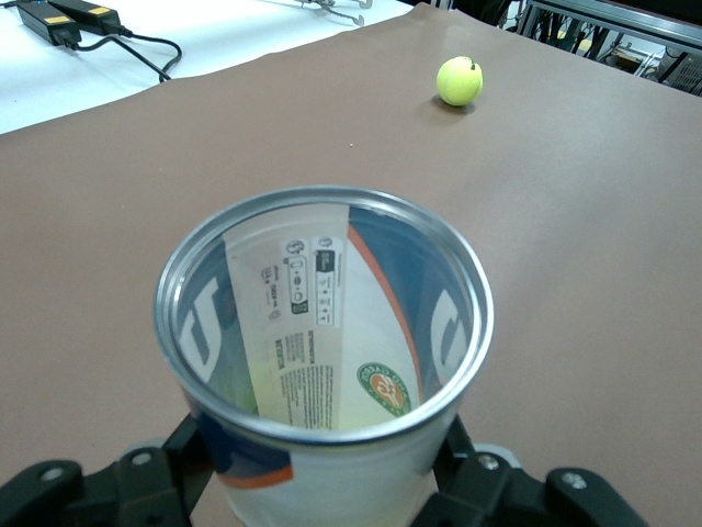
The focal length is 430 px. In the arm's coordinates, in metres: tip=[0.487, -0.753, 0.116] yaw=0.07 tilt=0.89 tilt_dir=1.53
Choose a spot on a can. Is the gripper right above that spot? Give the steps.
Can: at (323, 313)
Where the gripper would land: (312, 517)
Error right in the picture ≈ -0.005 m (as if seen from straight overhead; perspective puts the point's pixel right of the landing spot)
Error up in the picture ≈ 0.023 m
Picture right, in the arm's axes = (cos(yaw), sin(yaw)) = (cos(0.07), sin(0.07)) = (0.998, 0.070)
Picture up, in the arm's axes = (-sin(yaw), cos(yaw)) = (-0.070, 0.998)
Move = error right · picture right + error up · picture up = -0.005 · (0.998, 0.070) + 0.023 · (-0.070, 0.998) = (-0.007, 0.023) m
Target = tip + move = (0.487, -0.753) + (-0.007, 0.023) = (0.480, -0.730) m
Length of the move = √((-0.007)² + 0.023²) = 0.024 m
Lined up (within 0.02 m)? 0.024 ≥ 0.02, so no
